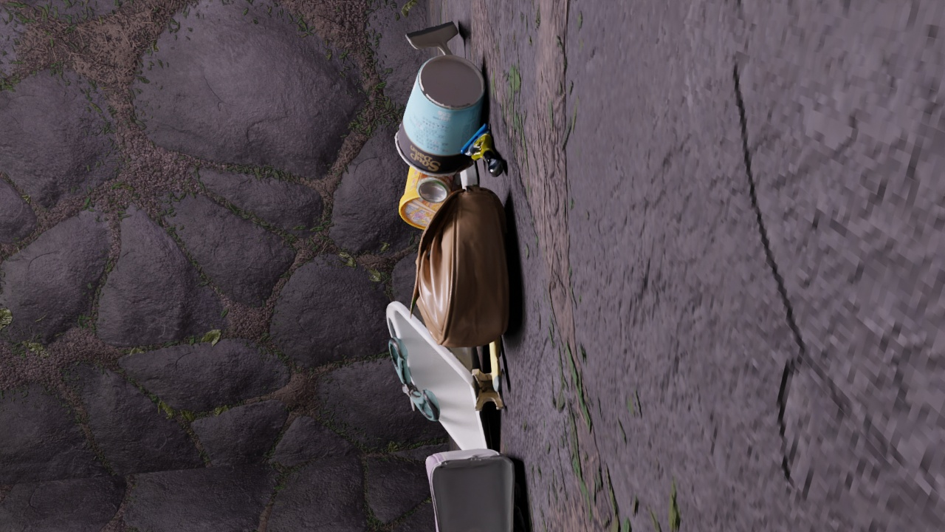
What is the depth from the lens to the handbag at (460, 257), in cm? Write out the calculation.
Edge pixels: (461, 189), (461, 348)
True size across the view ≈ 16.4 cm
Size in pixels = 348 - 189 = 159 px
Focal length ≈ 680 px
Depth = focal length * true size / size in pixels = 680 * 16.4 / 159 = 70.1 cm
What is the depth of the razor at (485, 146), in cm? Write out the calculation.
Edge pixels: (469, 139), (503, 171)
True size across the view ≈ 4.9 cm
Size in pixels = sqrt((503 - 469)^2 + (171 - 139)^2) = 47 px
Depth = focal length * true size / size in pixels = 680 * 4.9 / 47 = 70.9 cm
